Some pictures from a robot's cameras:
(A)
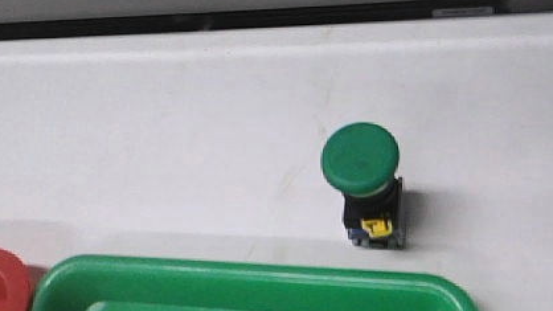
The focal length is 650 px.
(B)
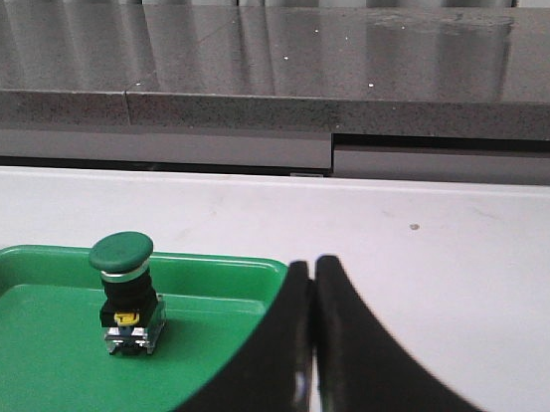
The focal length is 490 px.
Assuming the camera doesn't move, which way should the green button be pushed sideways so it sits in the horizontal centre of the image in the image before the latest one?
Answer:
Left.
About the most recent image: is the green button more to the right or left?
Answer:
Left.
